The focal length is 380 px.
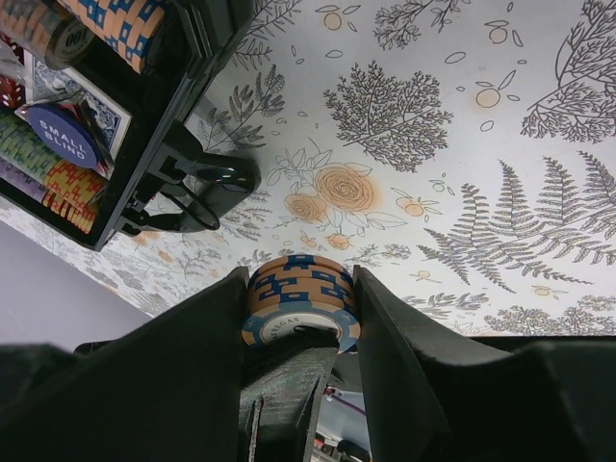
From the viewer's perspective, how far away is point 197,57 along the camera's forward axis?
0.441 ft

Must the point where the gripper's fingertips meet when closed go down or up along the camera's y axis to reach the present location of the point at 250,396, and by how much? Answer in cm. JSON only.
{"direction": "down", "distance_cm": 4.0}

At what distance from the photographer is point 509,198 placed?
0.628 feet

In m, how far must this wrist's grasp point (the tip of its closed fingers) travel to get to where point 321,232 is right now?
0.134

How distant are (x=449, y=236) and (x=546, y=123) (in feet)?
0.294

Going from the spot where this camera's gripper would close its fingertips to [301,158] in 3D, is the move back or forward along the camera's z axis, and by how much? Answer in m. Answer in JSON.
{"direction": "forward", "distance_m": 0.078}

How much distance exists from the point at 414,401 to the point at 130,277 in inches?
22.78

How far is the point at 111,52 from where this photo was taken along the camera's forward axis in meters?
0.195

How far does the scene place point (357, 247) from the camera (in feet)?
0.912

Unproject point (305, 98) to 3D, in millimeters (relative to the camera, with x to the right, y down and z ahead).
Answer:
(0, -68, 192)

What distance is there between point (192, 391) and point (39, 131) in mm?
245

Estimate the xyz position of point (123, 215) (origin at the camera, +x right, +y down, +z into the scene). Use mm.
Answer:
(-138, -13, 283)

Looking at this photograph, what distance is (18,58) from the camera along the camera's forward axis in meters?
0.213

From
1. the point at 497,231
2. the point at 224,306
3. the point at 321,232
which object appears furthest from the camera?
the point at 321,232

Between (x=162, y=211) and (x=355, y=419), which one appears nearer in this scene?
(x=162, y=211)

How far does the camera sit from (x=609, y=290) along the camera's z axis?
0.214m

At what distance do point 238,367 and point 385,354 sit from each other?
1.97 inches

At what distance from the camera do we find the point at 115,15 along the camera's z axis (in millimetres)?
138

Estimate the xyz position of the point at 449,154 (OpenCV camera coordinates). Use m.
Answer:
(0.071, -0.038, 0.185)

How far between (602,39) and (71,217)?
37.1 centimetres

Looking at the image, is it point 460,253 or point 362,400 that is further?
point 362,400

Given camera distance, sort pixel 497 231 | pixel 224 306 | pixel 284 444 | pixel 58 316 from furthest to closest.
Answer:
pixel 58 316 → pixel 497 231 → pixel 284 444 → pixel 224 306

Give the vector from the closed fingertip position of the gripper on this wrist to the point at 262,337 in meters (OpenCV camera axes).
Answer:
(-0.013, 0.018, -0.021)

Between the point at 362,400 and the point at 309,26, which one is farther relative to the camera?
the point at 362,400

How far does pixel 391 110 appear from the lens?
0.586ft

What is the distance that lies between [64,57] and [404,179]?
0.184 metres

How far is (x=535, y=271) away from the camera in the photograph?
22.5cm
